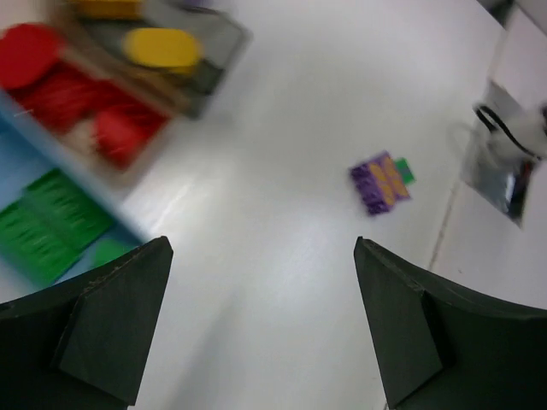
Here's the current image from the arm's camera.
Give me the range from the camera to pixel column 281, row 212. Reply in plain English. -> Pixel column 281, row 212 has a depth from the camera of 13.9 inches.
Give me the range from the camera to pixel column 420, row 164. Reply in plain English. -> Pixel column 420, row 164 has a depth from the camera of 17.5 inches.
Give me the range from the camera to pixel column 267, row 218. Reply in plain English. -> Pixel column 267, row 218 has a depth from the camera of 13.6 inches.
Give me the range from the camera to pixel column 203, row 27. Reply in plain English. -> Pixel column 203, row 27 has a depth from the camera of 14.2 inches.
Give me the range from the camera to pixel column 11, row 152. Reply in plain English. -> Pixel column 11, row 152 has a depth from the camera of 10.5 inches.
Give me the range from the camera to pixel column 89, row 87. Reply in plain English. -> Pixel column 89, row 87 has a depth from the camera of 11.2 inches.
